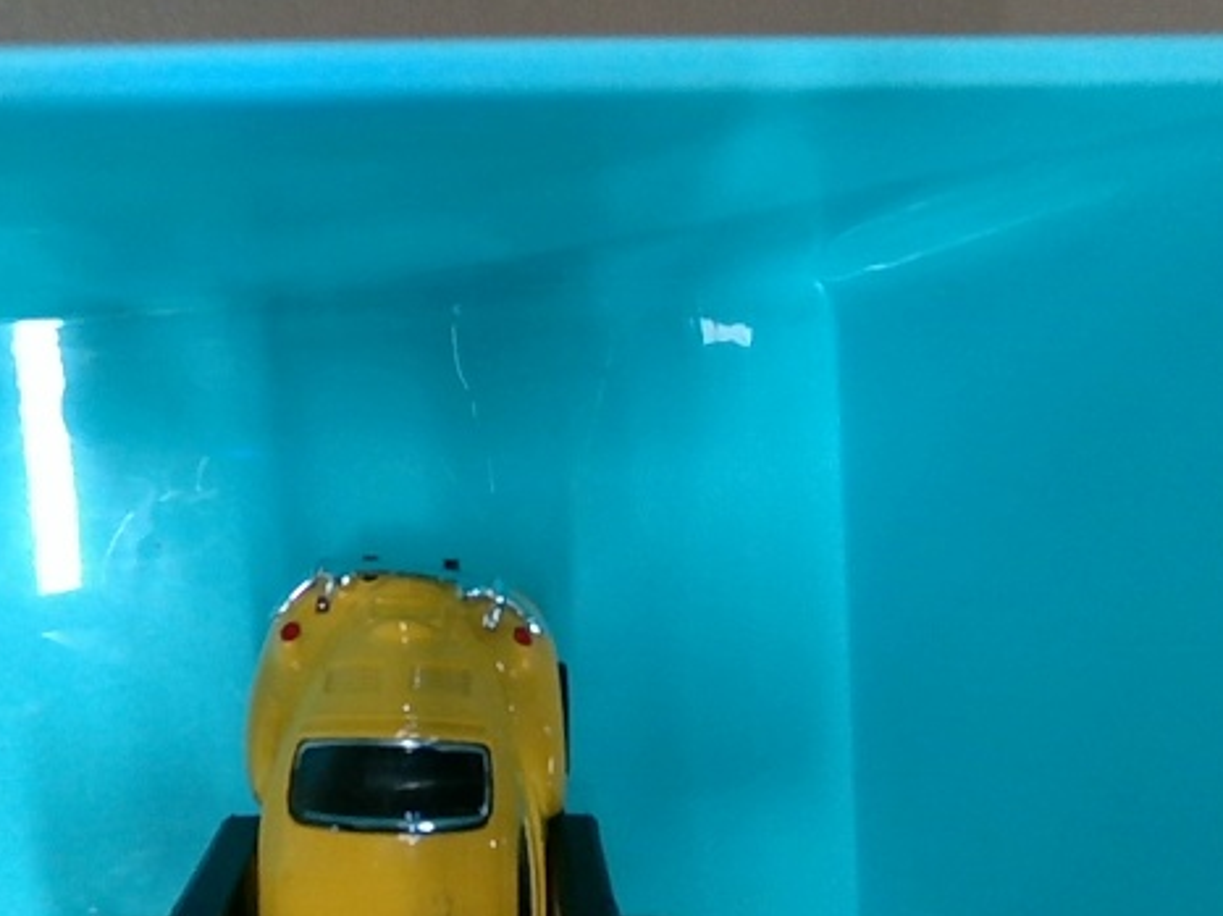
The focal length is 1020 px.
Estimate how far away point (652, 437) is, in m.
0.191
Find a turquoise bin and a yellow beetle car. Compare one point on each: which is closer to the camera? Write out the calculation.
Turquoise bin: pixel (856, 376), depth ≈ 19.3 cm
Yellow beetle car: pixel (405, 736), depth ≈ 12.8 cm
Comparison: 12.8 < 19.3
Closer to the camera: yellow beetle car
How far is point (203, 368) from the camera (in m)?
0.172
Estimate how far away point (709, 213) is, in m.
0.142
